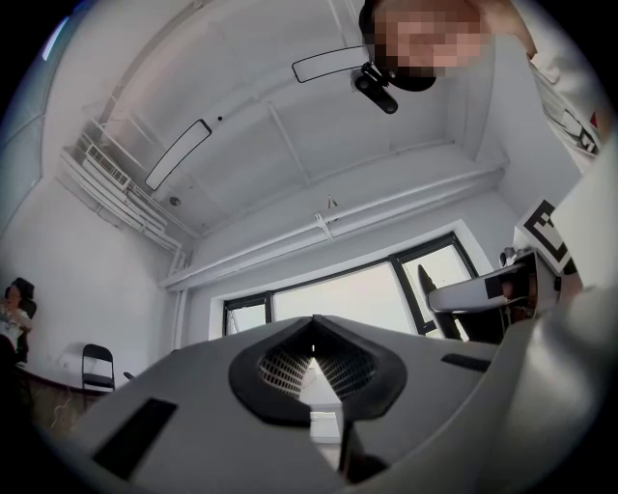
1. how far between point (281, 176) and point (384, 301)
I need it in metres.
2.23 m
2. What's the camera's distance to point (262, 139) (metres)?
1.62 m
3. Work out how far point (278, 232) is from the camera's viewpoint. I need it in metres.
1.33 m
